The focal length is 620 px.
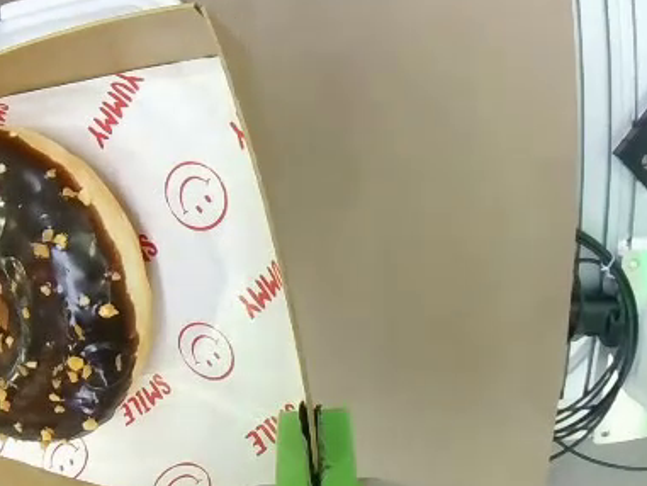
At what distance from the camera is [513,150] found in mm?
406

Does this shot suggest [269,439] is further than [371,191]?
No

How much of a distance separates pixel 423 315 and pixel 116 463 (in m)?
0.300

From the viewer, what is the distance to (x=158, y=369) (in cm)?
16.7

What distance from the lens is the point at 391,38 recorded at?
1.254 ft

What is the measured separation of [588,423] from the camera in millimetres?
599

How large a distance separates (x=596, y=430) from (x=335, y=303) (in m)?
0.395

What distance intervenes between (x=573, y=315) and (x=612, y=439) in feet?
0.617

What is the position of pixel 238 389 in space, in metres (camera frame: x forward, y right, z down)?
(0.163, -0.023, 0.040)

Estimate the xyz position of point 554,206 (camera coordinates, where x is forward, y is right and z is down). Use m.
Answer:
(0.418, 0.165, -0.027)

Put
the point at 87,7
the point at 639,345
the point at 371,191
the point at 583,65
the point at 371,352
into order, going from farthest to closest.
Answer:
1. the point at 639,345
2. the point at 583,65
3. the point at 371,352
4. the point at 371,191
5. the point at 87,7

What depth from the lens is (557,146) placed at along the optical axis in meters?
0.405

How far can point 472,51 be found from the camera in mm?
385

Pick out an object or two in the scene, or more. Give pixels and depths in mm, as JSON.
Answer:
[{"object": "cardboard box", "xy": [228, 128], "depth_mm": 147}, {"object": "donut", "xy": [17, 291], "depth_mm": 138}]

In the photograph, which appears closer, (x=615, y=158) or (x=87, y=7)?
(x=87, y=7)

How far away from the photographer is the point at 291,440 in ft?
0.445

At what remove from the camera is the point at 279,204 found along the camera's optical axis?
419 mm

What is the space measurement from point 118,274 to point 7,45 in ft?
1.013
